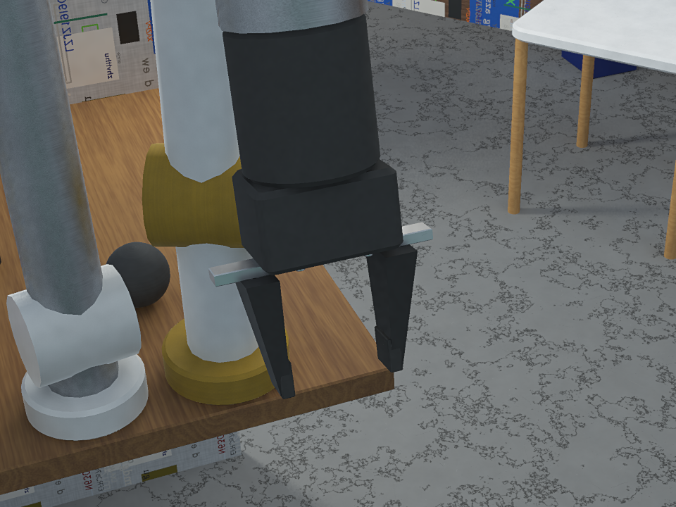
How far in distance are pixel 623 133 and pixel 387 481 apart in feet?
4.687

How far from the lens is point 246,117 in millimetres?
568

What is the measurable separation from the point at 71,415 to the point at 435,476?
1.127 meters

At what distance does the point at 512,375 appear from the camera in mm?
2404

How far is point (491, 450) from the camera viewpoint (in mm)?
2227

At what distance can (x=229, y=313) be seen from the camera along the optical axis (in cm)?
118.2

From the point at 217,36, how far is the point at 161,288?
1.193 ft

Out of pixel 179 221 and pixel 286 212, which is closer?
pixel 286 212

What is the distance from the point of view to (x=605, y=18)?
268.9 centimetres

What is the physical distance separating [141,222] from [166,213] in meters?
0.404

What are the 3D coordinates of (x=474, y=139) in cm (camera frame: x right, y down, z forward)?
(35.3, -29.5, 323.1)

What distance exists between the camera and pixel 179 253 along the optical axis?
1.165 m

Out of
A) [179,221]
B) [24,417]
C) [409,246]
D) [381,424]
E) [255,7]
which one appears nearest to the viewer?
[255,7]

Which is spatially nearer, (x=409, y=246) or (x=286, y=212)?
(x=286, y=212)

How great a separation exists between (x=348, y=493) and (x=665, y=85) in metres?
1.811

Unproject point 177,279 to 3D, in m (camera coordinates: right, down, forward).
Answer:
(-0.179, 0.029, 1.399)

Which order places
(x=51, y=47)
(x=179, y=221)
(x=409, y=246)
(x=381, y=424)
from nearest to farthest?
(x=409, y=246)
(x=51, y=47)
(x=179, y=221)
(x=381, y=424)

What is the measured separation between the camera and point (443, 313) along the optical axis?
2.583 metres

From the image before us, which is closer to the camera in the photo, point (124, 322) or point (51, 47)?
point (51, 47)

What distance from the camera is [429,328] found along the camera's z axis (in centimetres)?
254.2

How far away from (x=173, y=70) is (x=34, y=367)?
0.997 feet

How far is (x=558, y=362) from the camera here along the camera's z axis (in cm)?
243.4

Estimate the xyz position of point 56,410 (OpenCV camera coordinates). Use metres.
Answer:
(-0.260, 0.145, 1.157)
